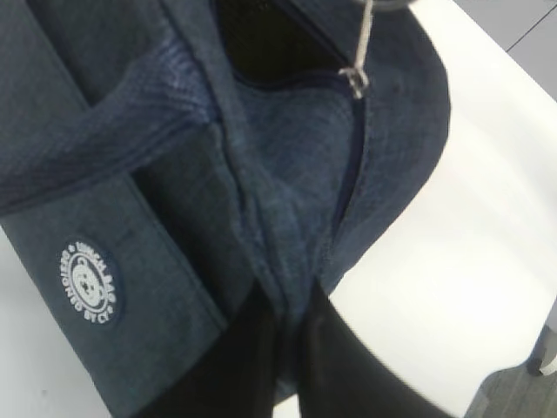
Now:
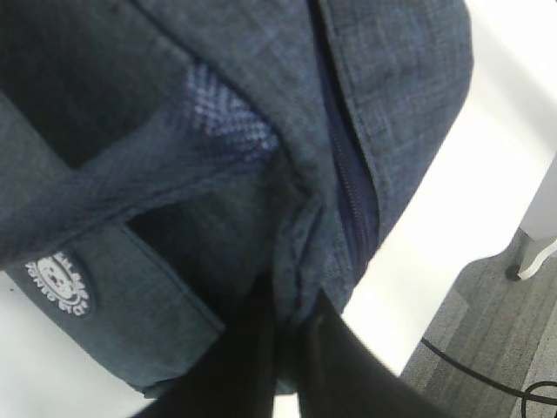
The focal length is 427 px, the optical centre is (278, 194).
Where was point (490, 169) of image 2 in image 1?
[511, 270]
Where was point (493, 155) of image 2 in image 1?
[514, 256]
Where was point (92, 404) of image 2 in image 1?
out of view
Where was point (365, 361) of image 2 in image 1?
on the gripper
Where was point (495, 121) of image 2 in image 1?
[514, 221]
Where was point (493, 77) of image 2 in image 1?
[510, 178]
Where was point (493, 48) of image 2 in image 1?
[509, 149]
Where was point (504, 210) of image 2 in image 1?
[527, 313]
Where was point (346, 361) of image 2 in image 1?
on the gripper
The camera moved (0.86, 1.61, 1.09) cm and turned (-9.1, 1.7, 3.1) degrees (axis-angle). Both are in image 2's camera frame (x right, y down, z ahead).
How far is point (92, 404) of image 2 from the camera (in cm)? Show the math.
Same point in image 1: out of view, so can't triangulate
Estimated depth ≈ 19.9 cm
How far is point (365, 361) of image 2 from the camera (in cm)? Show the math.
Same point in image 1: it moves with the camera, so can't triangulate
Estimated depth ≈ 7.9 cm
